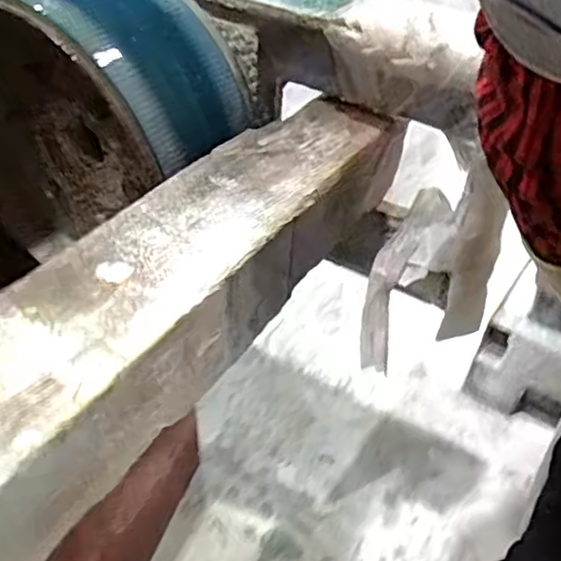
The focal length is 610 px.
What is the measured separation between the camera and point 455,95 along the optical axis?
46.5 cm

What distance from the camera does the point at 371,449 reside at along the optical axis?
1018 mm

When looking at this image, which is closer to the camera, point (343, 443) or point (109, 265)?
point (109, 265)

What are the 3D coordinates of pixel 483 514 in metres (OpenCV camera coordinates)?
(0.318, 0.366, 0.930)

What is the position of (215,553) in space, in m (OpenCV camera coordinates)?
(-0.093, 0.397, 0.873)

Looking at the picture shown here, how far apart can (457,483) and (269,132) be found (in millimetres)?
713

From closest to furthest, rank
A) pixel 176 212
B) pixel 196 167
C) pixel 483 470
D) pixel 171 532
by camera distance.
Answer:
pixel 176 212
pixel 196 167
pixel 171 532
pixel 483 470

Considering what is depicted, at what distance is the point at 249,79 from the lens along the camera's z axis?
0.578 meters

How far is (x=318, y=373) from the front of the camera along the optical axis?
3.679 feet

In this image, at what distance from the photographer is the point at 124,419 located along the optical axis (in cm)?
33.9

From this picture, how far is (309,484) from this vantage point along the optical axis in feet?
3.159

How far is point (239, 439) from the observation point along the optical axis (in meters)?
1.034

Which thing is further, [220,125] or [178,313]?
[220,125]

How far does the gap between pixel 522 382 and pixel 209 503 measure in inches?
21.93

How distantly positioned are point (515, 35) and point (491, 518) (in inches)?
34.25

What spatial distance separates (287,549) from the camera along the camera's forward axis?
34.61 inches

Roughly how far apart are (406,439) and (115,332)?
2.622 ft

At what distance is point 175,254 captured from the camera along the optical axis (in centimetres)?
38.8

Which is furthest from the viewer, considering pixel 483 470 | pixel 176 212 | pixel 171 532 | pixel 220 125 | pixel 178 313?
pixel 483 470

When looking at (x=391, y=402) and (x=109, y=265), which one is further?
(x=391, y=402)

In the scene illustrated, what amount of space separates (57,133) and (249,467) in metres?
0.620

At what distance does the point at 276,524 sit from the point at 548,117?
787 millimetres

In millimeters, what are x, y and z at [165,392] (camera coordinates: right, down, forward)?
(-70, 68, 371)
